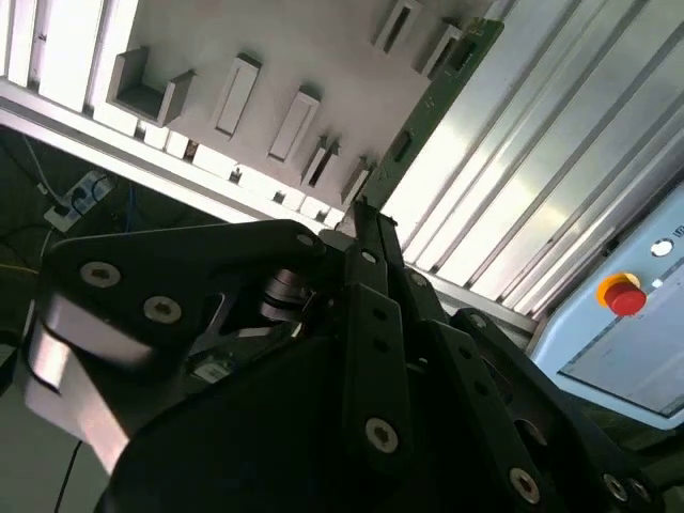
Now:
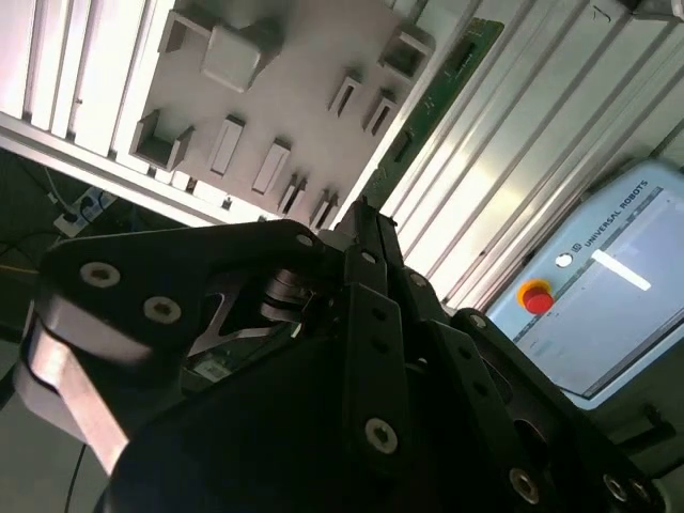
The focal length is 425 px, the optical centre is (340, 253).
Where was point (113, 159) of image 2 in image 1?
[90, 117]
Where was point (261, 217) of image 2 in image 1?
[278, 195]
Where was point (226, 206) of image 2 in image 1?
[234, 179]
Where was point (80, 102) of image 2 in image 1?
[44, 38]
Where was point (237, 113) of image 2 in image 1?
[252, 52]
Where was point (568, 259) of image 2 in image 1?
[667, 246]
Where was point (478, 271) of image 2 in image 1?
[544, 263]
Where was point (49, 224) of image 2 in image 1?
[39, 218]
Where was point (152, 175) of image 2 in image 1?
[140, 138]
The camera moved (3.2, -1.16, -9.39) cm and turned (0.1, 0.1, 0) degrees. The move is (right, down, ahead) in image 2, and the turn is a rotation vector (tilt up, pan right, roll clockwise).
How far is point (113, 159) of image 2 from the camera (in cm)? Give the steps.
In image 1: (90, 117)
Lens distortion: small
Corrected for the turn = (90, 117) rotated by (-0.1, -0.1, 0) degrees = (89, 118)
Parallax in y = 118 - 159 = -41 px
Pixels from centre = 118 - 253 = -135 px
Depth = (focal length * move down - pixels from centre * move ahead) / parallax = (425 * (-1.16) - (-135) * (-9.39)) / (-41) = (-493 - 1267.65) / (-41) = -1760.65 / (-41) = 42.9 cm
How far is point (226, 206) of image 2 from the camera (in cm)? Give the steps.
In image 1: (234, 179)
Lens distortion: small
Corrected for the turn = (234, 179) rotated by (-0.1, -0.1, 0) degrees = (233, 180)
Parallax in y = 180 - 206 = -26 px
Pixels from centre = 180 - 253 = -73 px
Depth = (focal length * move down - pixels from centre * move ahead) / parallax = (425 * (-1.16) - (-73) * (-9.39)) / (-26) = (-493 - 685.47) / (-26) = -1178.47 / (-26) = 45.3 cm
